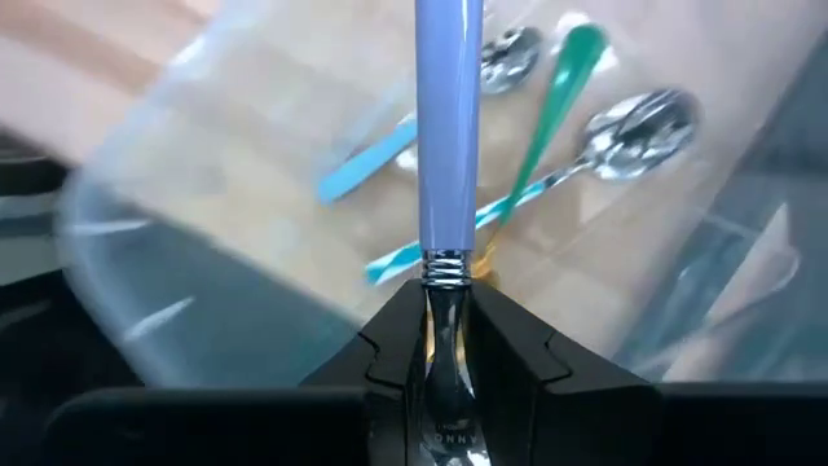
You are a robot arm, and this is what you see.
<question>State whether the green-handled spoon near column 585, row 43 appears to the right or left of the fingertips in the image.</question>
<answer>right</answer>
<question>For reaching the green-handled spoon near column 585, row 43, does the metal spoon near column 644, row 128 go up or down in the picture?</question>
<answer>up</answer>
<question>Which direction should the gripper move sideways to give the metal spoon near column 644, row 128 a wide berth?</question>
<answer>left</answer>
